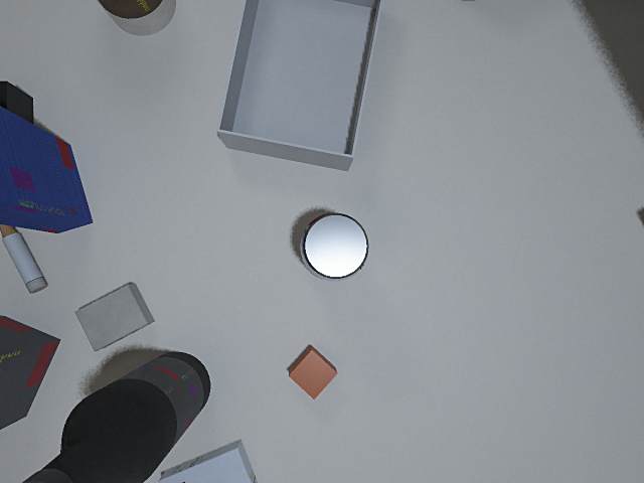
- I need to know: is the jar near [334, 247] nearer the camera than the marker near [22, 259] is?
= Yes
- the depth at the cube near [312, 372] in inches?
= 21.4
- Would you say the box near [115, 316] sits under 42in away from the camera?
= Yes
